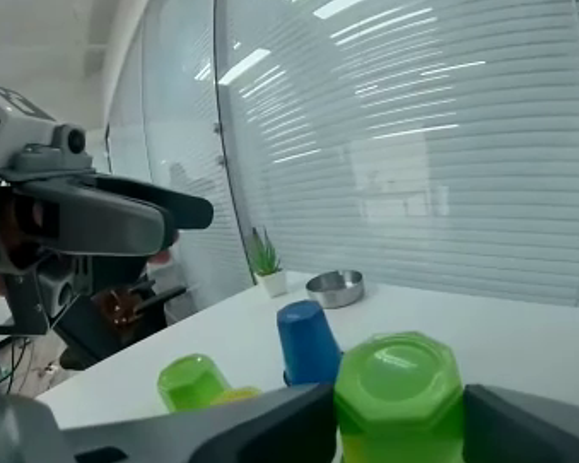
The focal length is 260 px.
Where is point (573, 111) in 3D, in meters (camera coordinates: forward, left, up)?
(0.197, -0.361, 0.188)

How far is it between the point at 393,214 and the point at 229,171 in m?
0.575

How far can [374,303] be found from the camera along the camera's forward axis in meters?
0.379

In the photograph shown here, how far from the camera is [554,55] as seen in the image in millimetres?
198

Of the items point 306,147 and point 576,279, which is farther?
point 306,147

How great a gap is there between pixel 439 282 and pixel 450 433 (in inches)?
16.74

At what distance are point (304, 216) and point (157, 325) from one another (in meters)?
0.957

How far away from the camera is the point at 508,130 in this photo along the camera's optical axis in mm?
278

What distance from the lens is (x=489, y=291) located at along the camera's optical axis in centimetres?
34.5

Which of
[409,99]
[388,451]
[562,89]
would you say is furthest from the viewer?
[409,99]

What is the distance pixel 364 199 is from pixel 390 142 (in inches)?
4.94

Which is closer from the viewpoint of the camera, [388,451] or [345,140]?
[388,451]

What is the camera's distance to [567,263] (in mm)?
233

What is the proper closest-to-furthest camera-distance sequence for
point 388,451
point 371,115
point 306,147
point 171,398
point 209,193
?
point 388,451 < point 171,398 < point 371,115 < point 306,147 < point 209,193

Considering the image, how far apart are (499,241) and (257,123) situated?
0.661m

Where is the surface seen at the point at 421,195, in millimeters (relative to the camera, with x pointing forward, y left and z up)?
(415, -226, 69)

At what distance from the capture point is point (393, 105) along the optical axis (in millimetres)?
417

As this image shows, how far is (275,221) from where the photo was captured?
2.500 feet

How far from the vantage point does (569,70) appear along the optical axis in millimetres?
186

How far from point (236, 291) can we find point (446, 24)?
1055 millimetres

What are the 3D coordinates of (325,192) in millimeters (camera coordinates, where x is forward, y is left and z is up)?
(589, -78, 90)

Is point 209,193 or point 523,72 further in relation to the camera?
point 209,193

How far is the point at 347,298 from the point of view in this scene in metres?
0.398
